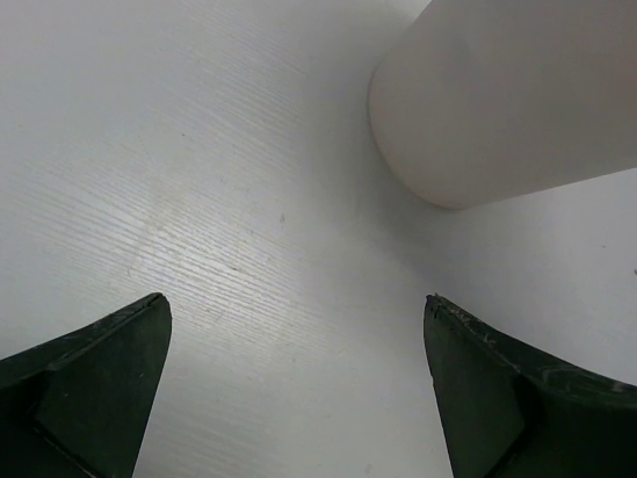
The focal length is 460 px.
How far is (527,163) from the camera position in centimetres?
29.1

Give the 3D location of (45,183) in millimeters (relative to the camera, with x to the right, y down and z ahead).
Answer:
(-164, -33, 270)

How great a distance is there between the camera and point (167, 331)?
14.4cm

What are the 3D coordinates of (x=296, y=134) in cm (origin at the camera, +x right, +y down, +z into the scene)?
(-1.7, -8.0, 34.9)

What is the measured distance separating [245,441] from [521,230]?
12.24 inches

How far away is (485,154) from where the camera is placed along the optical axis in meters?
0.303

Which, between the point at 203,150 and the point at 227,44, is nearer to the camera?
the point at 203,150

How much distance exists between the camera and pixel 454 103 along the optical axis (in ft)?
0.958

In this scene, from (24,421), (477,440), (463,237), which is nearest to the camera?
(24,421)

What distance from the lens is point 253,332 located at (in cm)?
30.6

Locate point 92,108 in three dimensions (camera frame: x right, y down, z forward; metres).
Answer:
(-0.145, -0.083, 0.290)

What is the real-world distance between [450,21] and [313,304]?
20.3cm

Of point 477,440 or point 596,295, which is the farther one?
point 596,295

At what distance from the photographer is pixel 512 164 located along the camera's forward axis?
0.299 metres

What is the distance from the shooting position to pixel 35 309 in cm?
25.5

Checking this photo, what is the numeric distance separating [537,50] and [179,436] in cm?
29.5

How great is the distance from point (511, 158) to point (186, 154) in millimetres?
214

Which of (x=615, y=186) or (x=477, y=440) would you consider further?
(x=615, y=186)

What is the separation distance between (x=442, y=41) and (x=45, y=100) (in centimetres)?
24.8

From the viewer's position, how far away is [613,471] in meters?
0.058

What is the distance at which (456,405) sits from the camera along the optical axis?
11.6 cm

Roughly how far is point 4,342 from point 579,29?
0.333m

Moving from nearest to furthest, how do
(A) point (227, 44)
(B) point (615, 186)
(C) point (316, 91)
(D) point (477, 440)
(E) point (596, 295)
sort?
(D) point (477, 440) < (A) point (227, 44) < (C) point (316, 91) < (E) point (596, 295) < (B) point (615, 186)
